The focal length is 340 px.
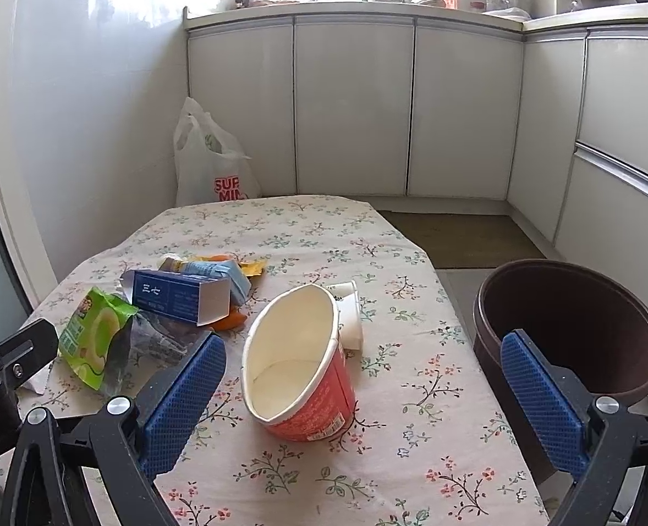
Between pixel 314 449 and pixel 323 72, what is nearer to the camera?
pixel 314 449

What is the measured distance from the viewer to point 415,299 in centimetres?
41.3

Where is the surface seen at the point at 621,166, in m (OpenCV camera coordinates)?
(0.641, -0.203, 0.502)

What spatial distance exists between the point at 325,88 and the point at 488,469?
1.121 metres

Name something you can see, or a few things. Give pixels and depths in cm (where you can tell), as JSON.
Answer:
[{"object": "crumpled white paper lid", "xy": [352, 316], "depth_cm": 33.5}, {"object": "red noodle cup", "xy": [300, 376]}, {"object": "brown bin", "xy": [572, 327], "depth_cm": 41.8}]

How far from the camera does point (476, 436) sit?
0.792 ft

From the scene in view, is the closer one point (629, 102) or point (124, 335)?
point (124, 335)

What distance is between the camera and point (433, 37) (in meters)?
0.902

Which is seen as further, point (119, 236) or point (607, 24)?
point (119, 236)

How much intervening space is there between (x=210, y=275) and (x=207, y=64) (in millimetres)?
1002

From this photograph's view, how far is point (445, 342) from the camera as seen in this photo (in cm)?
34.4

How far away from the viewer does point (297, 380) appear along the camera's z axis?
31.1 cm

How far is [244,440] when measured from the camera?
257mm

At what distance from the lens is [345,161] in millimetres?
1166

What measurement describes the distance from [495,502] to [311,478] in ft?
0.468

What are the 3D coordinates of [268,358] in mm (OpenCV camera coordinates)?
(-53, 88, 305)

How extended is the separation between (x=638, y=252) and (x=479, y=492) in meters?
0.618

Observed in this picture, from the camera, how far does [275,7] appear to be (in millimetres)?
885
